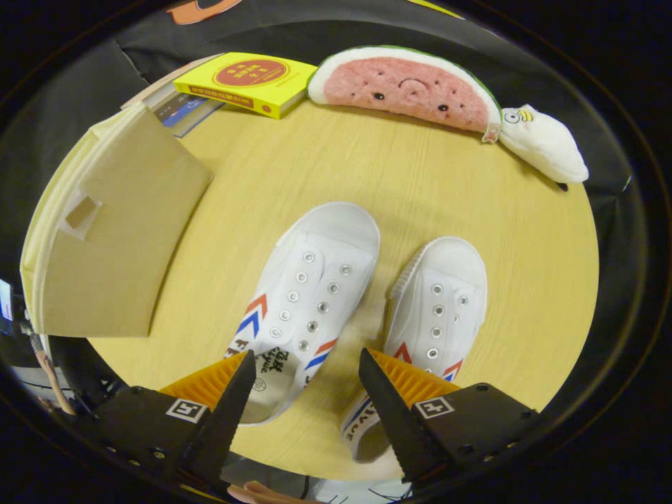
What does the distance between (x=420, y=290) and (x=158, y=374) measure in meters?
0.31

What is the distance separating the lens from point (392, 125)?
0.28 meters

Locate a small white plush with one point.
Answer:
[543, 143]

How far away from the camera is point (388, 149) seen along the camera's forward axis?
26.3 cm

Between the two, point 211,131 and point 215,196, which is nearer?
point 215,196

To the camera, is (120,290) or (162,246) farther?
(162,246)

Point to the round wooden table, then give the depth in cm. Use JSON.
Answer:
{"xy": [417, 174], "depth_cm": 24.8}

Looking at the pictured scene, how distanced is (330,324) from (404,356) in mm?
60

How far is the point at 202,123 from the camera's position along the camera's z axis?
30.6 cm

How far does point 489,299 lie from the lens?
0.628 feet

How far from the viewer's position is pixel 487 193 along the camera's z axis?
23.7 centimetres

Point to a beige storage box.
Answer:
(108, 232)

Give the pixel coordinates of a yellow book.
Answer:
(245, 82)

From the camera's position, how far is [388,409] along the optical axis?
0.08 meters

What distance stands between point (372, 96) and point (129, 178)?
310 mm

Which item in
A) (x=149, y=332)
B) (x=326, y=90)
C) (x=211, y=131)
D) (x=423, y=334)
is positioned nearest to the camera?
(x=423, y=334)

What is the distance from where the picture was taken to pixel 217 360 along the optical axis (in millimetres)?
181

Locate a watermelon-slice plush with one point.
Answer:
(411, 87)

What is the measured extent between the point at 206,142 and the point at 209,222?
0.623 feet

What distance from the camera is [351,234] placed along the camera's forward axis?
0.17 m

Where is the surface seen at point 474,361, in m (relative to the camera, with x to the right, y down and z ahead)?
(0.144, 0.123, 0.168)

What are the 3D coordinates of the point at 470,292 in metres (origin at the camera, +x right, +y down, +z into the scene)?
(0.103, 0.034, 0.147)
